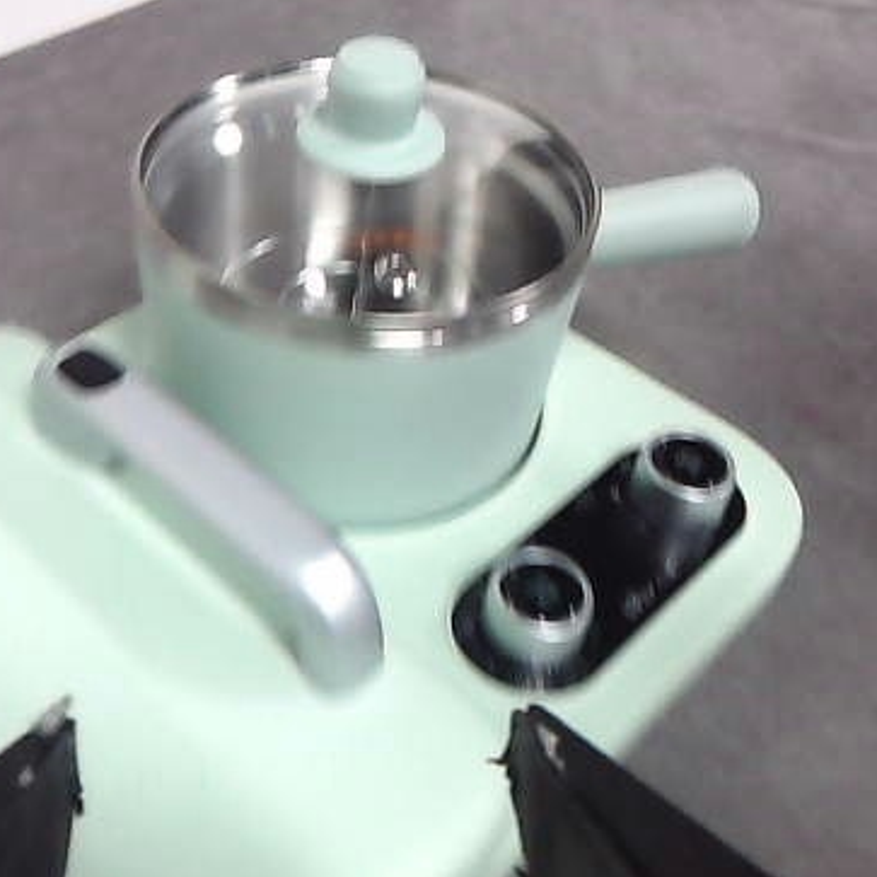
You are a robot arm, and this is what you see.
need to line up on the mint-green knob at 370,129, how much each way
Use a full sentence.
You point straight at the mint-green knob at 370,129 after moving 2.2 centimetres to the right and 5.4 centimetres up.
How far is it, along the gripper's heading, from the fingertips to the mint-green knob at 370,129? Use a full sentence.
Only counting the approach direction, the mint-green knob at 370,129 is forward of the fingertip plane by 25.9 centimetres.
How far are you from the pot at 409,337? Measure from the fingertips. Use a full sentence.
Right now, the pot is 21.5 centimetres from the gripper tips.
